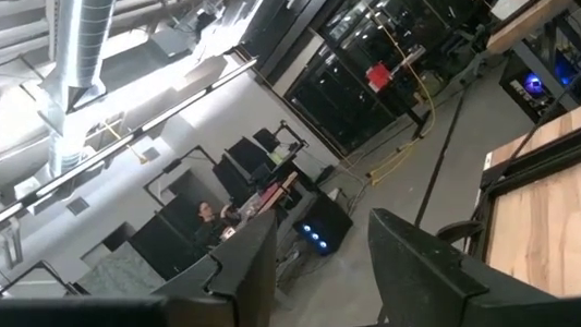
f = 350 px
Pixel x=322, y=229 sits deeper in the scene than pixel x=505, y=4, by 1.91 m.
